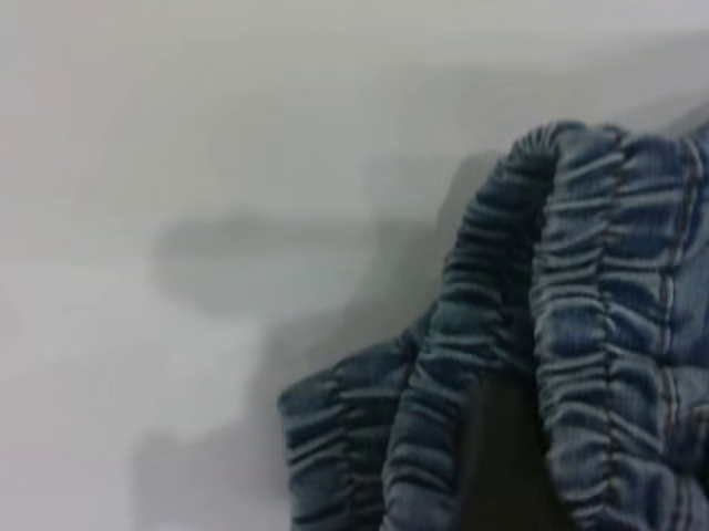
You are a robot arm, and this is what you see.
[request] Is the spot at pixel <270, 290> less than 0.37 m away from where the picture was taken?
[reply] yes
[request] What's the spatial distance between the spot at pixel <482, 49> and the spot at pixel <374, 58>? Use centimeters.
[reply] 3.6 cm
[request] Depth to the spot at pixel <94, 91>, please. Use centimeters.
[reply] 20.3 cm
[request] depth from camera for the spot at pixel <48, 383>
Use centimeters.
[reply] 19.4 cm
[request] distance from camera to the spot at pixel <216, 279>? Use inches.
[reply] 8.0 in
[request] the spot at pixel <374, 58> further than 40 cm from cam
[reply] no
